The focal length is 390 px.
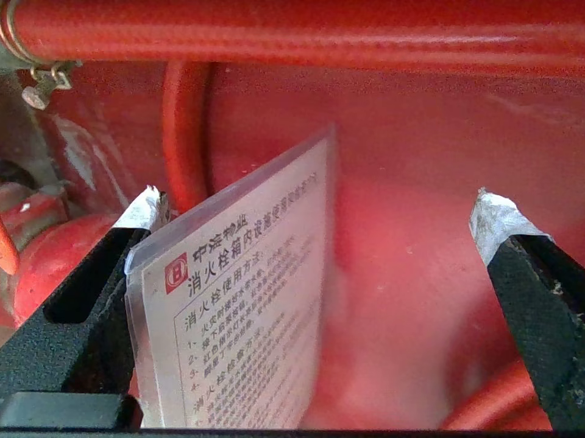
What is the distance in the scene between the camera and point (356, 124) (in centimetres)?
19.3

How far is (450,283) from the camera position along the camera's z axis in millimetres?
213

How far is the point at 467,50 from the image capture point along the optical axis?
0.096 meters

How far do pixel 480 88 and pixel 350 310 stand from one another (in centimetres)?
16.0

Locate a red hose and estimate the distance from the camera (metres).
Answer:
[326, 30], 0.108 metres

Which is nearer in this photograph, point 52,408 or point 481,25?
point 52,408

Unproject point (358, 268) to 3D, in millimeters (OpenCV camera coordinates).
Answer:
(40, 31, 241)

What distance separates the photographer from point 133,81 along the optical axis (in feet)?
0.831

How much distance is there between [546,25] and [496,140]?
0.086 m

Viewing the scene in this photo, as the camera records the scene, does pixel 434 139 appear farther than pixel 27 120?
No

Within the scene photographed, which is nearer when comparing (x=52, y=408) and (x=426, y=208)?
(x=52, y=408)

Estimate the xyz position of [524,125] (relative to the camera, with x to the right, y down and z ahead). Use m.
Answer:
(0.094, -0.038, 0.158)

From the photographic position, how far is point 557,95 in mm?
147

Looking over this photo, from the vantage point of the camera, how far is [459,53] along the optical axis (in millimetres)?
97

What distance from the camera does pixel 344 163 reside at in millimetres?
207

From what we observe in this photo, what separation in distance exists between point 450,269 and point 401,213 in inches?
1.58

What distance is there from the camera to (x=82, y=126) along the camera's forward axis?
302 millimetres

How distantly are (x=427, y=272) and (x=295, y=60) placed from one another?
5.77 inches
